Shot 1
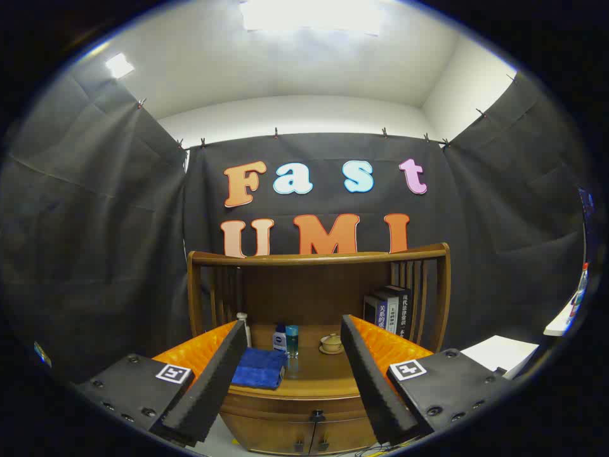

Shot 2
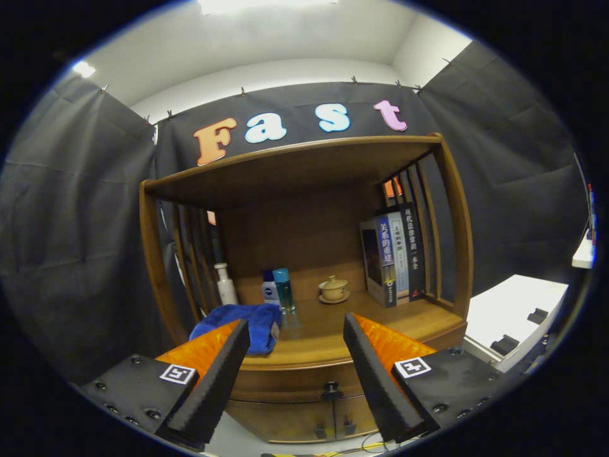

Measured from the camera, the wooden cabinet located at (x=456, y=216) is 11.6 inches away.
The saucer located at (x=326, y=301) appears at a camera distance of 21.8 inches.
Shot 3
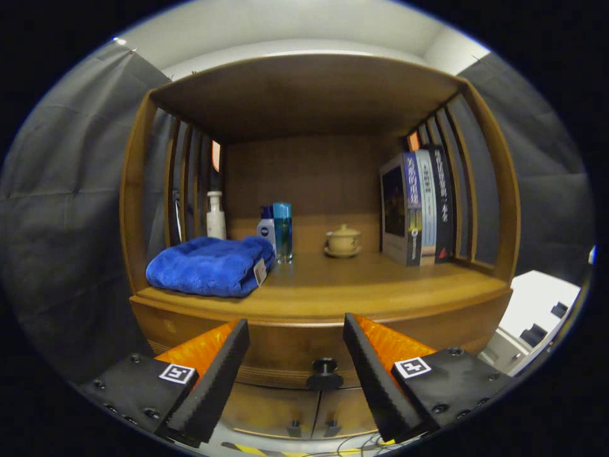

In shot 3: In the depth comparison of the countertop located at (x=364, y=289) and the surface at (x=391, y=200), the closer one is the countertop located at (x=364, y=289).
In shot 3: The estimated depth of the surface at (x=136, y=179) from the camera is 9.1 inches.
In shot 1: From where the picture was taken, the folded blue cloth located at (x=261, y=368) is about 16.4 inches away.
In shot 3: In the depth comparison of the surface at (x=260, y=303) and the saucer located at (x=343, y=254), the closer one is the surface at (x=260, y=303).
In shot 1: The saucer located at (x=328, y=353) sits 22.9 inches from the camera.
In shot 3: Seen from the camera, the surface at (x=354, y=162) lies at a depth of 21.5 inches.
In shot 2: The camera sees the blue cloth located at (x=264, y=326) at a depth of 13.8 inches.
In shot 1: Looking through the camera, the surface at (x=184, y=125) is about 75.9 inches away.
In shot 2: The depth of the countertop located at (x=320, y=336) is 14.5 inches.
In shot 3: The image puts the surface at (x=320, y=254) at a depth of 20.4 inches.
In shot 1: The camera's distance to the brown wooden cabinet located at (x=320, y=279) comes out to 29.0 inches.
